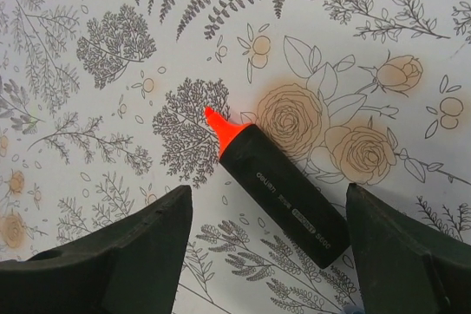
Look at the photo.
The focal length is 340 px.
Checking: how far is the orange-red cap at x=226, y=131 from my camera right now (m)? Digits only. 0.173
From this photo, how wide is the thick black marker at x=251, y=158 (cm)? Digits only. 2.5
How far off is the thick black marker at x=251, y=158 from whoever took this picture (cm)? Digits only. 16.4
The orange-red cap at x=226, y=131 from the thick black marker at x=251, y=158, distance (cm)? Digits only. 2.1
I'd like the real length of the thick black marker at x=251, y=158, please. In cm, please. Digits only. 10.2
